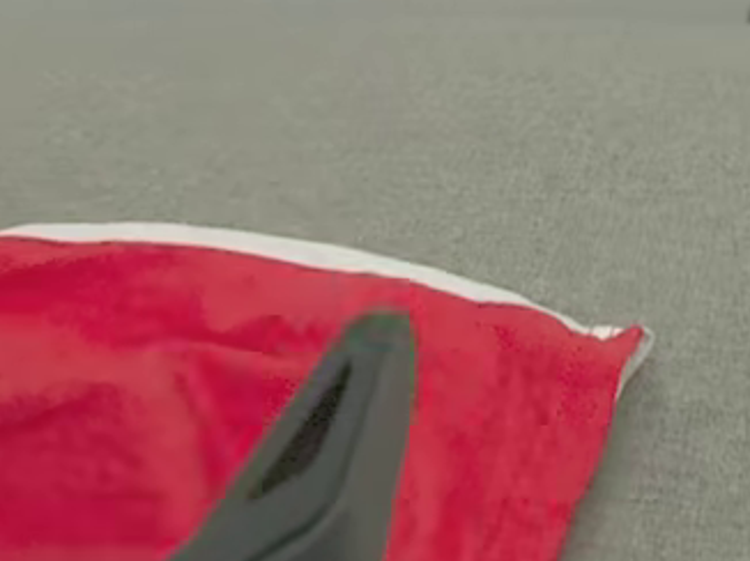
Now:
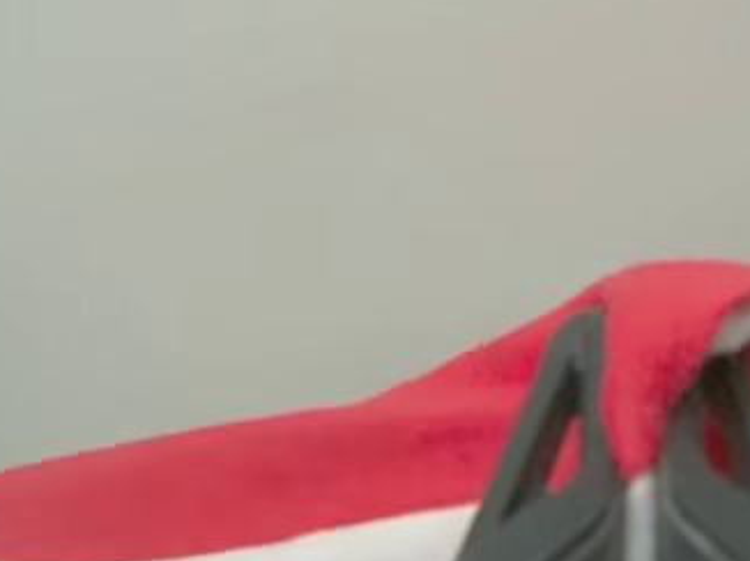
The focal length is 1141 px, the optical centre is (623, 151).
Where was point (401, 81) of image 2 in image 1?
out of view
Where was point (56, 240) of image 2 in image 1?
out of view
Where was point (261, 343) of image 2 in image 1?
out of view
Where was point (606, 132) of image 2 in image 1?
out of view
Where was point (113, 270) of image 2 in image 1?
out of view
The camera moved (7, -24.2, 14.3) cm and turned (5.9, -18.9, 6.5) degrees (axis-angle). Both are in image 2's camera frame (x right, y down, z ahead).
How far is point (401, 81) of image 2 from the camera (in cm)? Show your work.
Match in image 1: out of view, so can't triangulate
Depth ≈ 54.1 cm
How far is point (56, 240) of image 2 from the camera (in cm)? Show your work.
Match in image 1: out of view, so can't triangulate
Depth ≈ 73.0 cm
